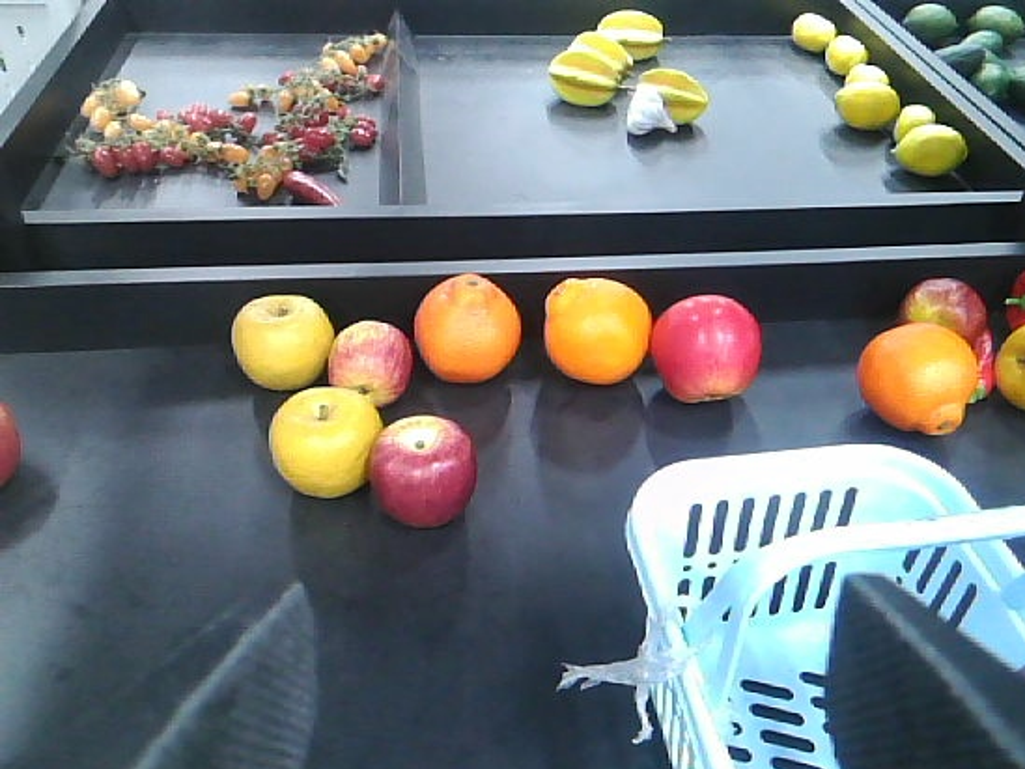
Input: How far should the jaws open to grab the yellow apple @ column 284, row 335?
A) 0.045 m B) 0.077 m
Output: B
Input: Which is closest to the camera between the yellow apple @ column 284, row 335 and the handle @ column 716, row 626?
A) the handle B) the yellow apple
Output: A
